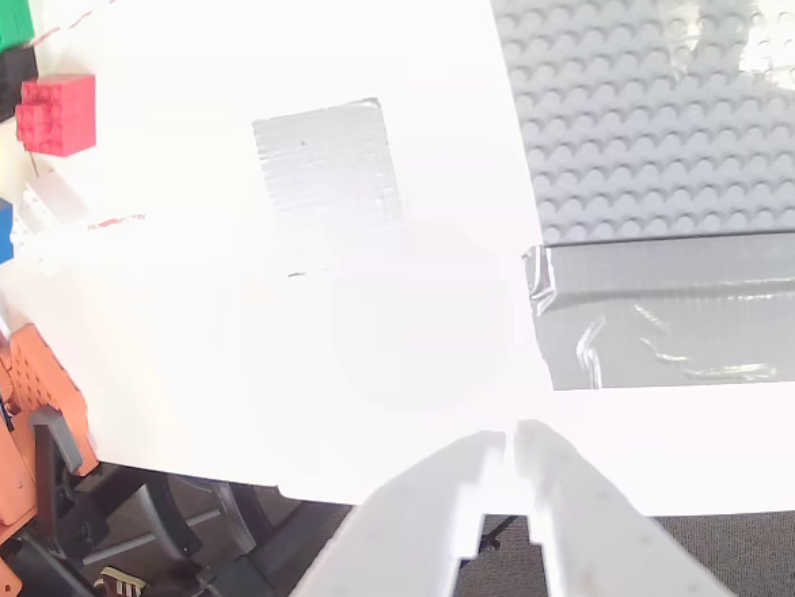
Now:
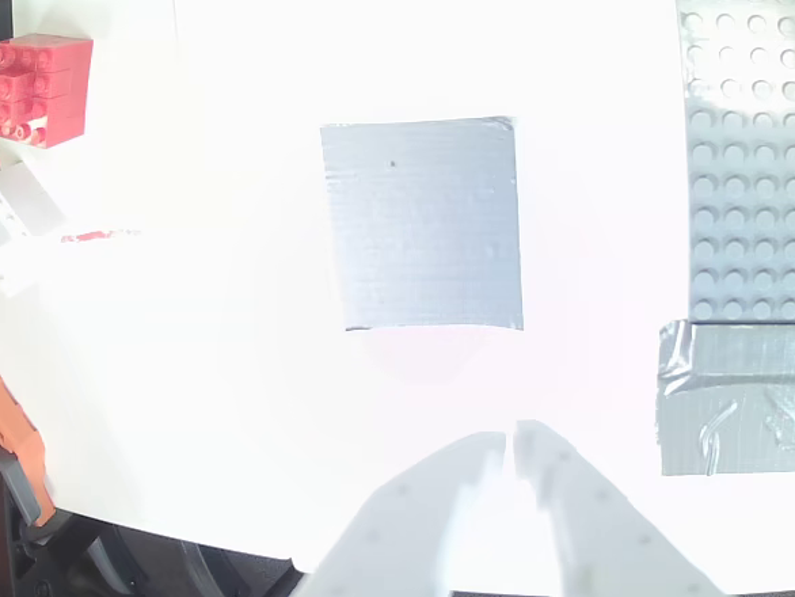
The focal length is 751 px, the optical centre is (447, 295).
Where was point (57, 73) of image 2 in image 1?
[68, 102]
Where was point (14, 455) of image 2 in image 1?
[59, 412]
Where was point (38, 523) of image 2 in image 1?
[81, 471]
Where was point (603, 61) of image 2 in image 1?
[438, 41]
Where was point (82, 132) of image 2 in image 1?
[94, 143]
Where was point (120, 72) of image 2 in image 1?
[116, 96]
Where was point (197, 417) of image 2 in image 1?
[195, 361]
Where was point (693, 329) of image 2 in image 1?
[548, 252]
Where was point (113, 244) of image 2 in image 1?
[124, 228]
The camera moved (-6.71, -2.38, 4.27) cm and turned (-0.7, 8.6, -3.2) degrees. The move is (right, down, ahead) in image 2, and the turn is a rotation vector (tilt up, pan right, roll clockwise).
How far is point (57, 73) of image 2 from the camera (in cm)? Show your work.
Same point in image 1: (68, 102)
Lens distortion: too large to triangulate
Estimated depth ≈ 18.2 cm
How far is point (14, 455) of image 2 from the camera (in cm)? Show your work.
Same point in image 1: (59, 412)
Lens distortion: too large to triangulate
Estimated depth ≈ 25.9 cm
